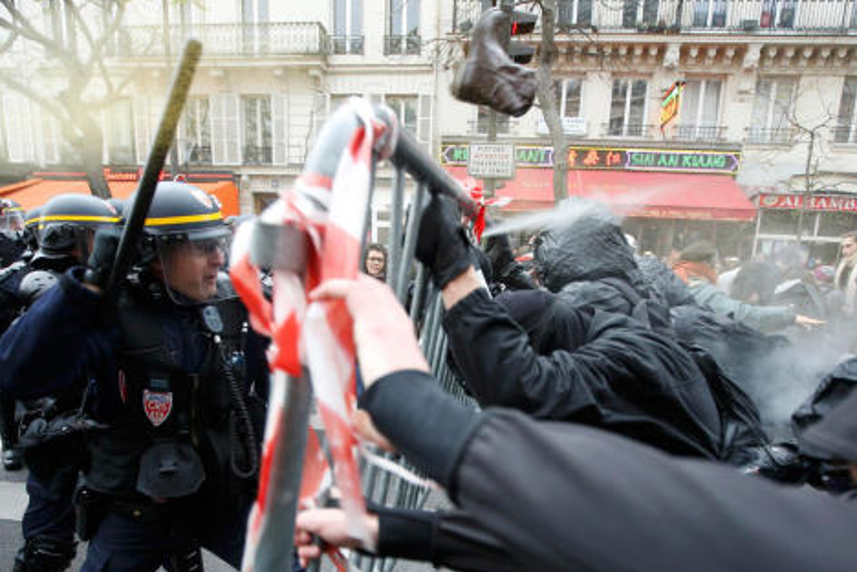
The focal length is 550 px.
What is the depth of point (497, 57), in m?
1.438
